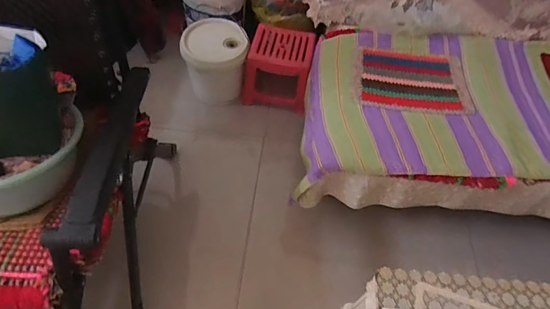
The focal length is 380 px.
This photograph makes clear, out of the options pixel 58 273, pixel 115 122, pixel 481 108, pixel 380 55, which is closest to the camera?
pixel 58 273

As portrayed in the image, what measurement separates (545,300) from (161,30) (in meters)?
1.131

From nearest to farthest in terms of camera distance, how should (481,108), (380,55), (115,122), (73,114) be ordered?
(115,122)
(73,114)
(481,108)
(380,55)

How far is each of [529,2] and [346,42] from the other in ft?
2.033

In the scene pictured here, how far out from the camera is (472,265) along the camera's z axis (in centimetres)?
130.4

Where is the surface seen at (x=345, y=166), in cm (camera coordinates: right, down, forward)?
(19.2, 3.3, 103.0)

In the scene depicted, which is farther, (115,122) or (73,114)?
(73,114)

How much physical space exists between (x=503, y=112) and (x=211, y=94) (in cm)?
110.7

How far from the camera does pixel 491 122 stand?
1115 mm

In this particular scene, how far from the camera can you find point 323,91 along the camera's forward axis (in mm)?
1180

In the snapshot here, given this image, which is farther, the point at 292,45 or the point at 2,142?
the point at 292,45

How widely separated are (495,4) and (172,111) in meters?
1.330

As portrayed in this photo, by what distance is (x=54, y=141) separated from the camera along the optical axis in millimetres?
828

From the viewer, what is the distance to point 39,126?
78.1 cm

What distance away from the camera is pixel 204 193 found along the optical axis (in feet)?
5.760

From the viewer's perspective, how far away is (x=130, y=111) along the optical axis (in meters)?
0.867

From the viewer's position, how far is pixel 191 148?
1.730 m

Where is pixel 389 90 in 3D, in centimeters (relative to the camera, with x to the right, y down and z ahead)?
(36.2, -20.4, 119.0)

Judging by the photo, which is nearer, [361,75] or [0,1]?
[0,1]

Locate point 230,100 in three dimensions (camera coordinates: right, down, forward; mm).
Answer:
(-195, -236, 1641)

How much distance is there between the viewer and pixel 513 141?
3.511 ft

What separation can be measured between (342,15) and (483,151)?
25.59 inches

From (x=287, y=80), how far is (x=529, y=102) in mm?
823
